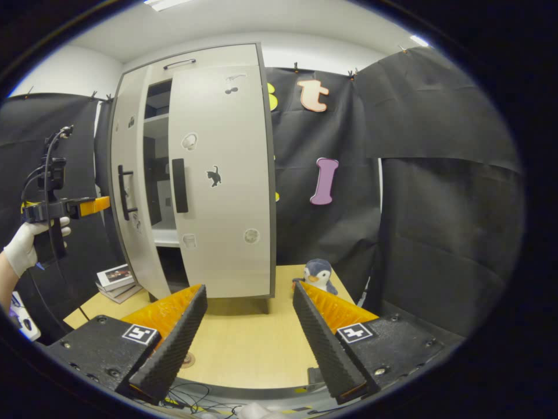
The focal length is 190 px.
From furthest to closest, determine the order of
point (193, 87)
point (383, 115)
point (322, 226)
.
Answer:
1. point (322, 226)
2. point (383, 115)
3. point (193, 87)

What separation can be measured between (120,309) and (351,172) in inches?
57.11

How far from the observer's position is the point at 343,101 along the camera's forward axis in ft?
3.06

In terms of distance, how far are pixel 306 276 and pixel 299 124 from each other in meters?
0.87

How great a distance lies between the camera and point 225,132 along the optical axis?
41.8cm

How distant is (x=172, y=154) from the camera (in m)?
0.41

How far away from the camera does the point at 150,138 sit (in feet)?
1.97

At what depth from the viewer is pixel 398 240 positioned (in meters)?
0.84

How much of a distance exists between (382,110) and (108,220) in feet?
6.17

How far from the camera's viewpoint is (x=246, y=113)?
1.363ft

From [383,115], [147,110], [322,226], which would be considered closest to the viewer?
[147,110]

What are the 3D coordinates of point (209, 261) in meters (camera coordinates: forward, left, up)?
(0.492, 0.195, -0.171)

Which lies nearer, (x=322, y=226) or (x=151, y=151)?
(x=151, y=151)

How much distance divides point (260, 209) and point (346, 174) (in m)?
0.75

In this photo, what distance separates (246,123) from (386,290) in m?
1.16

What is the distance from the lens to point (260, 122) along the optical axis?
0.43 metres

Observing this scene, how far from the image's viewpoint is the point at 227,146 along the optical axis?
42.7 centimetres

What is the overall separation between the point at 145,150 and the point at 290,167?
735mm

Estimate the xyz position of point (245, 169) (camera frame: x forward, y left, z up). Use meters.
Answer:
(0.449, 0.080, 0.114)

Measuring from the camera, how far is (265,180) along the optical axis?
0.47 metres

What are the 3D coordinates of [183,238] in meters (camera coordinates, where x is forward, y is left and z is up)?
(0.460, 0.258, -0.090)
